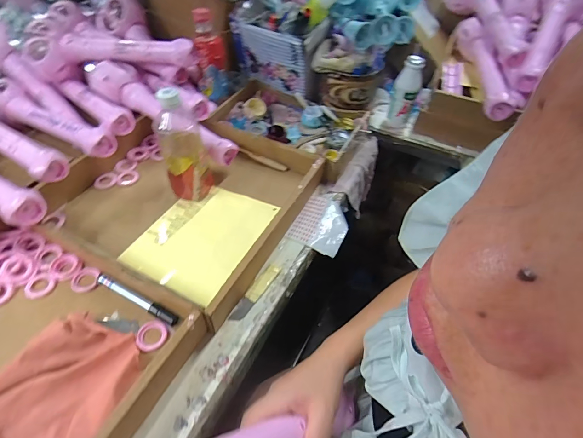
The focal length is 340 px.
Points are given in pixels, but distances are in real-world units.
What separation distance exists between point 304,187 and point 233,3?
0.415m

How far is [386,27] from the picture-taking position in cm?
63.1

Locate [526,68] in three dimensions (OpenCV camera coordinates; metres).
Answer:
(0.445, -0.284, 0.646)

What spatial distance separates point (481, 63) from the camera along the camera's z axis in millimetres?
777

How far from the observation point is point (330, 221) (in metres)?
0.583

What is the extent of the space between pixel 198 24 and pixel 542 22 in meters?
0.747

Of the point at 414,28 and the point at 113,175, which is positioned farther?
the point at 414,28

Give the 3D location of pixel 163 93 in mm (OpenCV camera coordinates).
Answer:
(-180, -177, 480)

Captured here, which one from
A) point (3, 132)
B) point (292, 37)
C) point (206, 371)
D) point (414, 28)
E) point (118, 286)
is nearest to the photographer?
point (206, 371)

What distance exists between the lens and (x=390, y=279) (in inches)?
45.37

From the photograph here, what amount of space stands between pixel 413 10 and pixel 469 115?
0.292 metres

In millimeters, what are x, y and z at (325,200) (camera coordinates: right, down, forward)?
(62, -34, 618)

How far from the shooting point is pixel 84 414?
365mm

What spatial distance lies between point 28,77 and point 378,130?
725mm

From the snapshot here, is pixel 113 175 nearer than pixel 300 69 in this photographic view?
Yes

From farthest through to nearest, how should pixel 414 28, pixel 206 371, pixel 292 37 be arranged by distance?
1. pixel 414 28
2. pixel 292 37
3. pixel 206 371

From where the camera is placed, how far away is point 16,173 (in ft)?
2.077

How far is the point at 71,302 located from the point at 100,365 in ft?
0.375

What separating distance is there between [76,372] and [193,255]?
0.200 m

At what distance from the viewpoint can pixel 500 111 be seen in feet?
1.988

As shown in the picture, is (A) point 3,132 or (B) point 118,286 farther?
(A) point 3,132

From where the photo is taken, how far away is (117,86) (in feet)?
2.170

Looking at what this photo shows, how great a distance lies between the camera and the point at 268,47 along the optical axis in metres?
0.700
